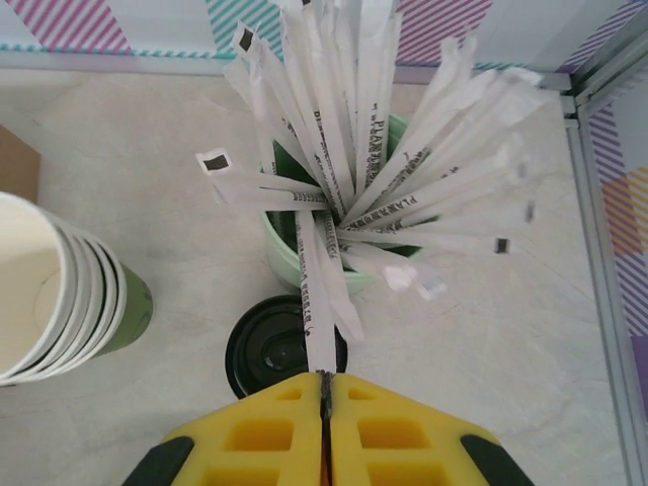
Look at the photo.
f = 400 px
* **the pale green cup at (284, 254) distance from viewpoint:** 22.4 centimeters.
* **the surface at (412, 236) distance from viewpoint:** 21.4 centimeters.
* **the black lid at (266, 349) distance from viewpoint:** 30.2 centimeters.
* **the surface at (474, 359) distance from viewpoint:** 36.1 centimeters.
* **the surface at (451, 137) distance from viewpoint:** 20.7 centimeters.
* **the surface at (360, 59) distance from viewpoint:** 19.5 centimeters.
